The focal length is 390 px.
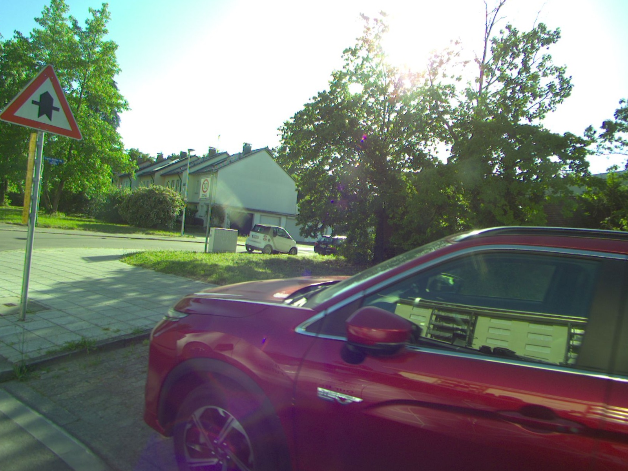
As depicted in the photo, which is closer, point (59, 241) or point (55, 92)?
point (55, 92)

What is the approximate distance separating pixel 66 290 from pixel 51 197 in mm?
34485

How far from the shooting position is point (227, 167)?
40897 mm

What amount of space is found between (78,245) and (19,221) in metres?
8.24

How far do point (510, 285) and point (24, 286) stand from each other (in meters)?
7.22

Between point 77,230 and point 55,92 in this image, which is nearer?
point 55,92

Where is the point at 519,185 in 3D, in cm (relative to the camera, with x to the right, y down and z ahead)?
(514, -120, 976)

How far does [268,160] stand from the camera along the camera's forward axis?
43625 mm

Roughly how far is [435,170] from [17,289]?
9746mm

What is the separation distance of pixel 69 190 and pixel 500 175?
32476 millimetres

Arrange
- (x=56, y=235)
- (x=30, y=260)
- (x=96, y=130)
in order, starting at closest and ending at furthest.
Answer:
(x=30, y=260) < (x=56, y=235) < (x=96, y=130)

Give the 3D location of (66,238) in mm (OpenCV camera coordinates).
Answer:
(-10737, 109, 16706)

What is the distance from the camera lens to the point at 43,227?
19365mm

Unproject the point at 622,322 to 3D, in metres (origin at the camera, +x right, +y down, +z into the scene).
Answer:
(1.10, 0.30, 1.38)

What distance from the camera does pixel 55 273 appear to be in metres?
7.58

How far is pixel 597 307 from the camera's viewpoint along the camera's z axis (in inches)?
58.4

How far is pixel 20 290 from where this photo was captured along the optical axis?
5.92 m

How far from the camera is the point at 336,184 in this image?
49.6 ft

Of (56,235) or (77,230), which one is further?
(77,230)

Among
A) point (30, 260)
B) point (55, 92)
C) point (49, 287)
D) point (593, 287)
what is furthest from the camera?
point (30, 260)

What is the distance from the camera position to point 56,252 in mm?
11164

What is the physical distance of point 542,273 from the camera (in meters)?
1.57

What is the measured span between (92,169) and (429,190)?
26.6m
